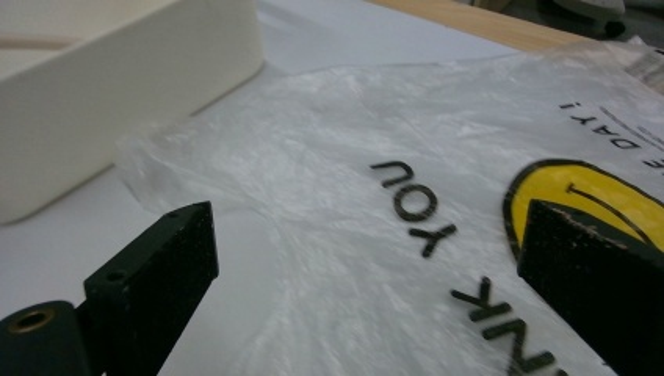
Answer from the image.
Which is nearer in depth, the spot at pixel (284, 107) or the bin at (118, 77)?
bin at (118, 77)
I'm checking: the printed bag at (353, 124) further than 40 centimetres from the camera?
No.
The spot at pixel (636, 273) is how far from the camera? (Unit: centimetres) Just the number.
6.4
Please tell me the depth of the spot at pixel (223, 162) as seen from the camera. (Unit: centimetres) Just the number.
26.0
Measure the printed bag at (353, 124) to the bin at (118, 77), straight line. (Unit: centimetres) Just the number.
16.7
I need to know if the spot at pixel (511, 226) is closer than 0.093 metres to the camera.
No.
